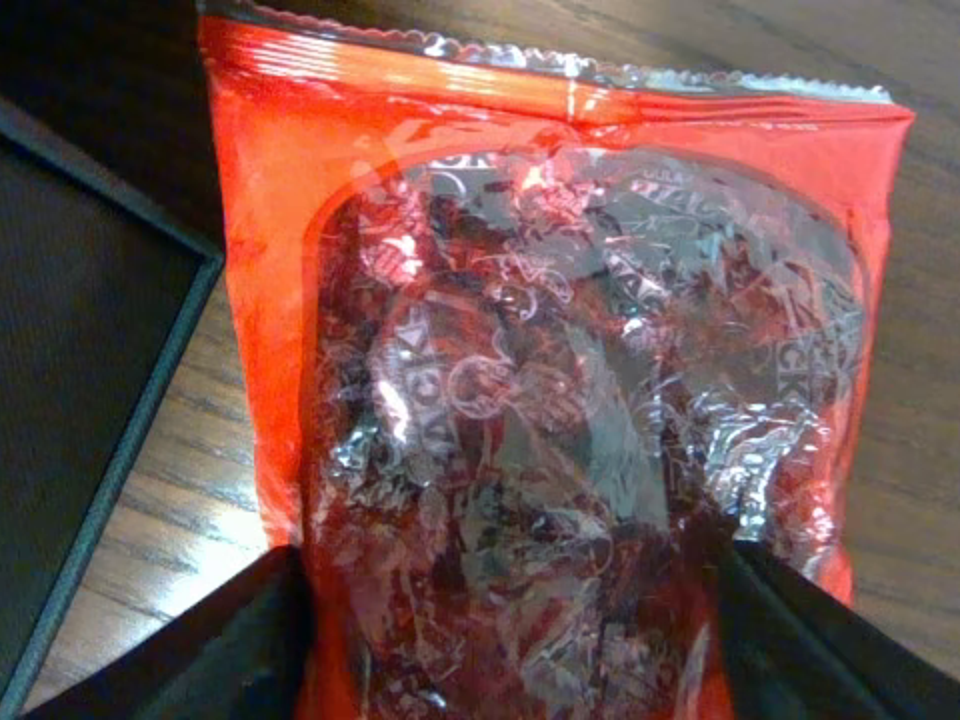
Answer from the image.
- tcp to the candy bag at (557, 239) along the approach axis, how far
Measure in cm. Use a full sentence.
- The approach-axis offset between the TCP and the candy bag at (557, 239) is 1.2 centimeters.
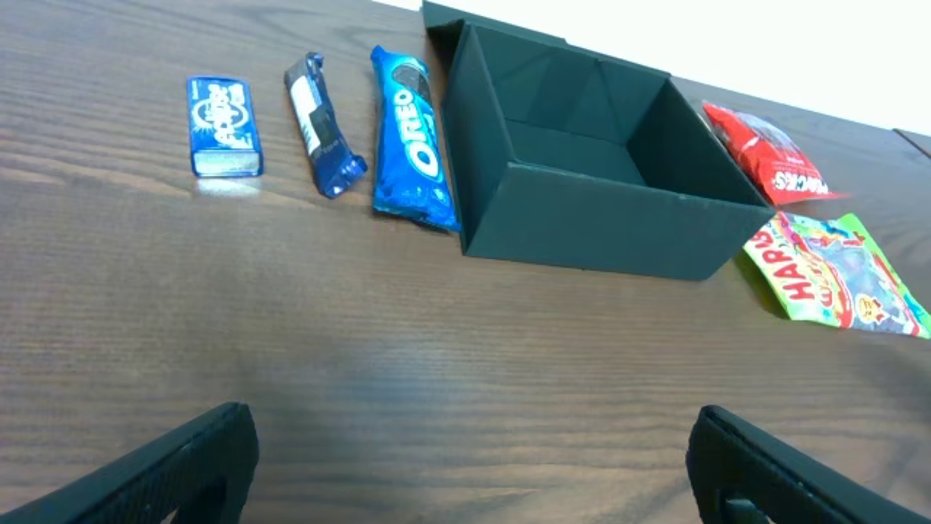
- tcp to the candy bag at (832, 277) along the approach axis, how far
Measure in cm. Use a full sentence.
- The approach-axis offset between the TCP and the candy bag at (832, 277) is 28.4 centimeters.
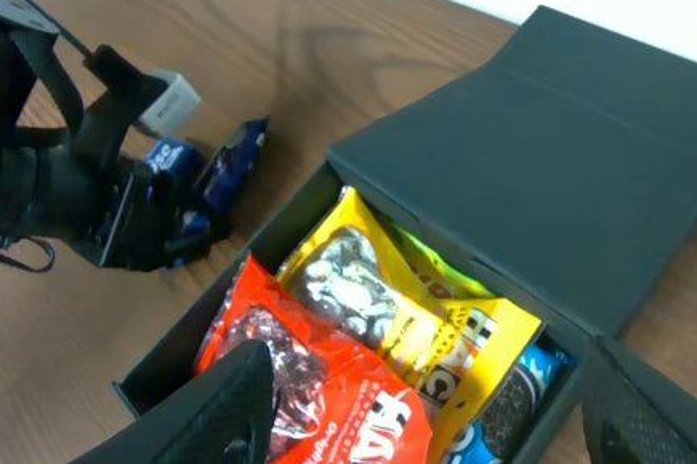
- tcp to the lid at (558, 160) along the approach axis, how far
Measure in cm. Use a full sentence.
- The approach-axis offset between the TCP and the lid at (558, 160) is 24.8 centimeters.
